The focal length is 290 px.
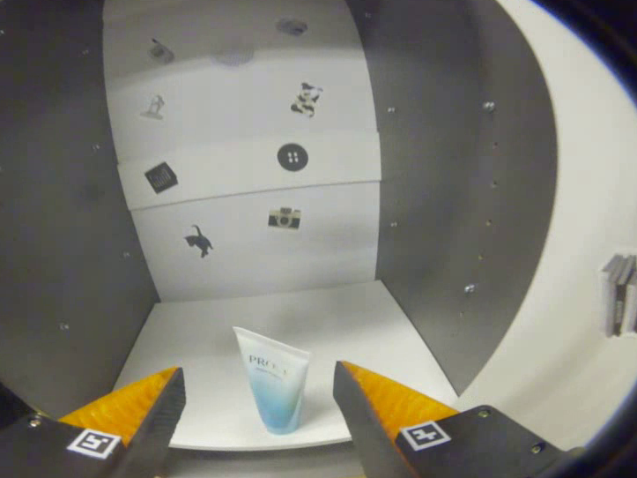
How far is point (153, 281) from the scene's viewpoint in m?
0.376

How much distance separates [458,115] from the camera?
0.634 feet

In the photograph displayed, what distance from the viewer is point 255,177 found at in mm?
363

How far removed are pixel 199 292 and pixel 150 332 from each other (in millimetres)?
111

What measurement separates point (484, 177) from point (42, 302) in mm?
355

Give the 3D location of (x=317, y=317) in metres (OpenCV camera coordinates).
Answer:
(0.001, 0.110, 0.347)

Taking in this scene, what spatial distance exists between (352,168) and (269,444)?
374 mm

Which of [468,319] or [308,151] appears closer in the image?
[468,319]

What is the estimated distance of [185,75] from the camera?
0.295 meters

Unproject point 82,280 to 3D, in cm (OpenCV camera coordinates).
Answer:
(-22.3, 4.2, 20.6)

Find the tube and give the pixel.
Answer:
(272, 380)

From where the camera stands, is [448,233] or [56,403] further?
[448,233]

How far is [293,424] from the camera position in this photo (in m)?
0.180

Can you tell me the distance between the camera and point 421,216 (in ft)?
0.971

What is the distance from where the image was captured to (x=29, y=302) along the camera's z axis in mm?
128

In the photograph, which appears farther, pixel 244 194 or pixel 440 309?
pixel 244 194

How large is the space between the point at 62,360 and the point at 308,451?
0.354 m

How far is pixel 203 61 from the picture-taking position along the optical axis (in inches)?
11.55
